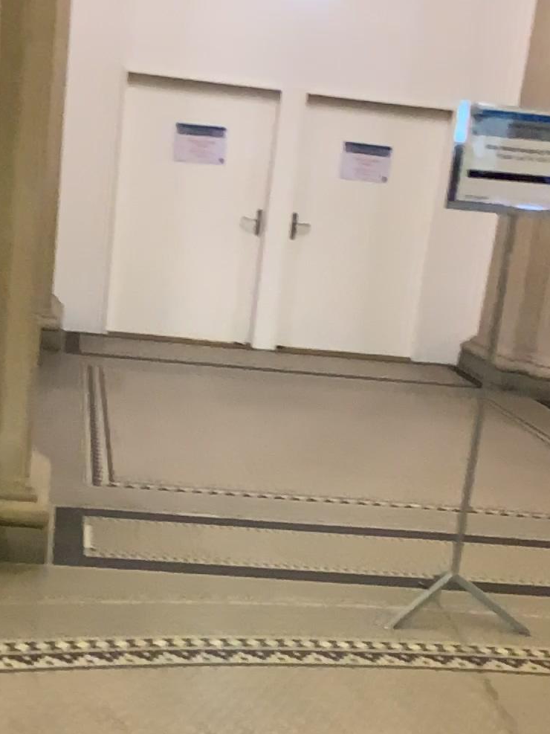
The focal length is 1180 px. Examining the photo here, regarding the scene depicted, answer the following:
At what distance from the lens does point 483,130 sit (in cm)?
396

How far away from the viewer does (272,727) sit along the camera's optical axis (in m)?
3.18

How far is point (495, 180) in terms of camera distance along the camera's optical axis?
3.96 meters

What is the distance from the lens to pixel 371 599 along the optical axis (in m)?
4.26

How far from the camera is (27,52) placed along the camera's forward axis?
12.8 ft

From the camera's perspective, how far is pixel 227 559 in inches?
176

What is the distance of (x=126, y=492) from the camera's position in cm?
492

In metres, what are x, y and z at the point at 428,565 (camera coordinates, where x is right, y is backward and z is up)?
(0.61, -4.66, -0.79)

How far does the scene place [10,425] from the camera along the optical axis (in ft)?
14.0

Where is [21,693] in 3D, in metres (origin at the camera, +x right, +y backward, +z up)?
(-0.71, -3.19, -0.91)

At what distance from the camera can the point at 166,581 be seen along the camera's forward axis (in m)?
4.19
